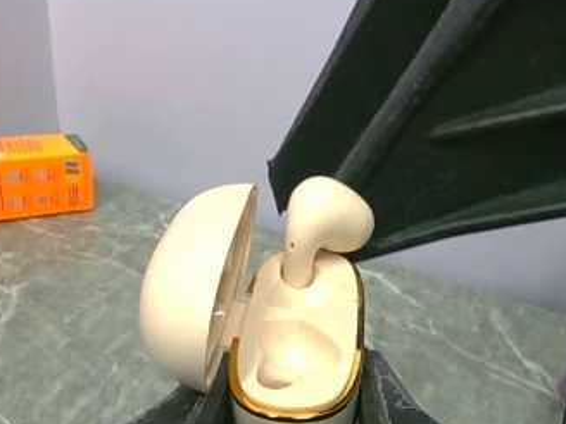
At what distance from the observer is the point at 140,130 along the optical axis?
90.2 centimetres

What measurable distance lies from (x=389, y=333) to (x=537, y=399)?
14.8 centimetres

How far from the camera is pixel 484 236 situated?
29.52 inches

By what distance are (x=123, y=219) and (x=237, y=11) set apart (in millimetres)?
268

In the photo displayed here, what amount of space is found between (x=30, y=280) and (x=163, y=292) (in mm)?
611

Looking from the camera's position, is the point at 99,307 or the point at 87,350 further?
the point at 99,307

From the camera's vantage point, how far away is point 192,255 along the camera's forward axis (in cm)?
11.4

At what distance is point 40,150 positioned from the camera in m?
0.777

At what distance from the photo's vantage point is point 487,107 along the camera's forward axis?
145mm

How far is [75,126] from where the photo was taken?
0.951 meters

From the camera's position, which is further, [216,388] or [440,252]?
[440,252]

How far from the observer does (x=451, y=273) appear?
2.572ft

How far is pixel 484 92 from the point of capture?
144 mm

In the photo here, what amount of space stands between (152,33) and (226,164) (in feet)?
0.575

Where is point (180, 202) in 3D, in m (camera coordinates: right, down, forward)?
(-0.126, -0.010, 0.855)

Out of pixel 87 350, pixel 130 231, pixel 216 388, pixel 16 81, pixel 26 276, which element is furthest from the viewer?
pixel 16 81

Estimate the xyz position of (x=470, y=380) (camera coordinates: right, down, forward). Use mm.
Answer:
(165, 148, 574)

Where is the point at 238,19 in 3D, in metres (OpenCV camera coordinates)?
(-0.047, -0.212, 0.781)

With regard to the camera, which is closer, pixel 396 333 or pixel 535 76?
pixel 535 76

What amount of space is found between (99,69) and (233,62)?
199 mm

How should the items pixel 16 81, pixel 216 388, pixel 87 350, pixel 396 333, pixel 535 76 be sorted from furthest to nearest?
pixel 16 81, pixel 396 333, pixel 87 350, pixel 535 76, pixel 216 388

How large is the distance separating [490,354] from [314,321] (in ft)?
1.750

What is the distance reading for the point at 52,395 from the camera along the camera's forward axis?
1.724ft
